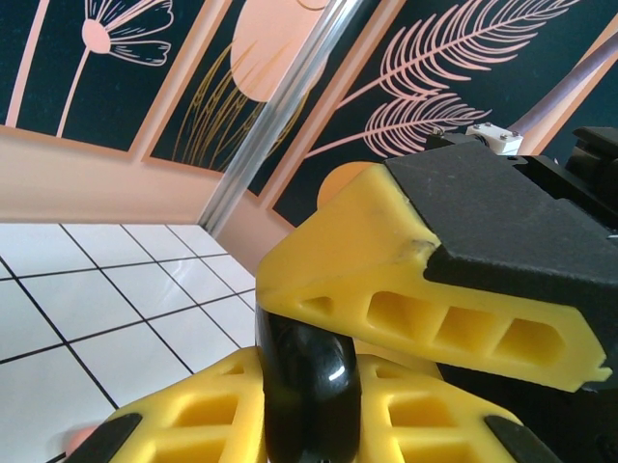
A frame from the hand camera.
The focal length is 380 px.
Could you tell me how far apart point (x=397, y=119) and point (x=493, y=275) really are, in inches? Round it.
~28 inches
Does the camera see point (x=160, y=147) at a greater distance than point (x=596, y=398)?
yep
Could you work out the distance between point (x=596, y=398) and point (x=378, y=49), in inches? Round it.
~29 inches
Which is the closer of the two, point (x=378, y=49) or point (x=493, y=275)?
point (x=493, y=275)
Estimate the distance between the camera and point (x=62, y=113). Give it in inches. Round it.
~19 inches
Find which of point (x=406, y=383) and point (x=397, y=119) lies farther from the camera.
point (x=397, y=119)
